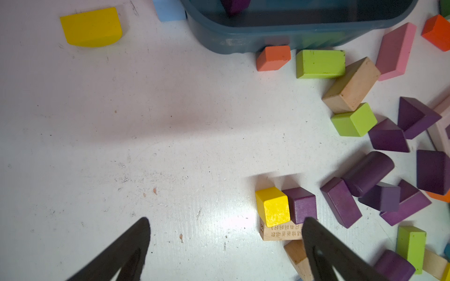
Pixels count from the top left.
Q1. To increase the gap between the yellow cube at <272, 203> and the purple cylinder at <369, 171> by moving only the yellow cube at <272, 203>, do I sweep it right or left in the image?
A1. left

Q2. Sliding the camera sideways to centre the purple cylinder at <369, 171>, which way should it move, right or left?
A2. right

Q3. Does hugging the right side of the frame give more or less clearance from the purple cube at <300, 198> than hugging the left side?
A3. less

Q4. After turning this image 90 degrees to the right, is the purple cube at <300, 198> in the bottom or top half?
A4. bottom

